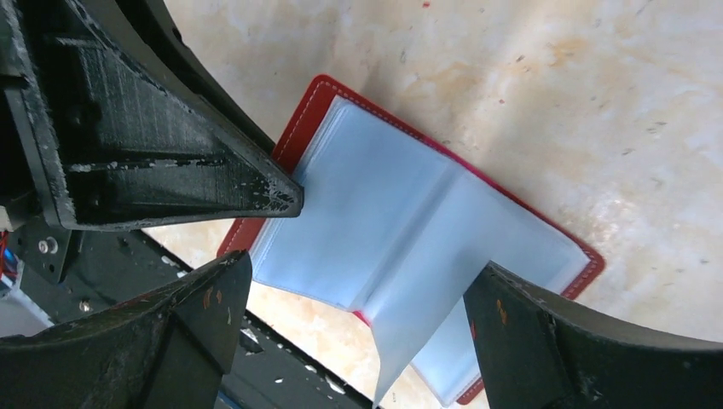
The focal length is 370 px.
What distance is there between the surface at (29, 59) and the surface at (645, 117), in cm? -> 21.7 cm
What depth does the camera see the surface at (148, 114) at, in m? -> 0.124 m
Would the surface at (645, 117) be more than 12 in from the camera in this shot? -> No
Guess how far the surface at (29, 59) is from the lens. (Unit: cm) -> 10.2 cm
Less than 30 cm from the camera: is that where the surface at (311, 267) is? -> Yes
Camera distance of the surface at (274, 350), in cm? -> 23.5 cm
